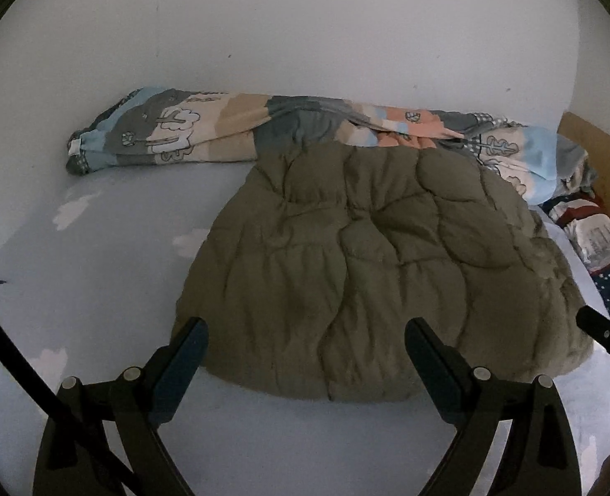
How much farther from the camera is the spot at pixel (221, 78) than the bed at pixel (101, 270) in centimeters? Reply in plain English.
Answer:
The spot at pixel (221, 78) is farther by 52.8 cm.
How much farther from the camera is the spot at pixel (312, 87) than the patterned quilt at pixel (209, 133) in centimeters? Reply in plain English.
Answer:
The spot at pixel (312, 87) is farther by 32.0 cm.
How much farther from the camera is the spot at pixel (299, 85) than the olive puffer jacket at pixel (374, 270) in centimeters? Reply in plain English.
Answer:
The spot at pixel (299, 85) is farther by 63.8 cm.
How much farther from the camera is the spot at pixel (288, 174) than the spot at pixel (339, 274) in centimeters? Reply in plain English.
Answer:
The spot at pixel (288, 174) is farther by 10.2 cm.
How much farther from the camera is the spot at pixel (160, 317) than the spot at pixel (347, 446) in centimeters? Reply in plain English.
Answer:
The spot at pixel (160, 317) is farther by 8.5 cm.
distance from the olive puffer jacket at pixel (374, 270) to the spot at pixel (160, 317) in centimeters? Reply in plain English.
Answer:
Best guess: 23.5 cm.
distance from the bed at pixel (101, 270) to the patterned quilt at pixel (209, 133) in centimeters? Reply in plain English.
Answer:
Roughly 37.9 cm in a straight line.
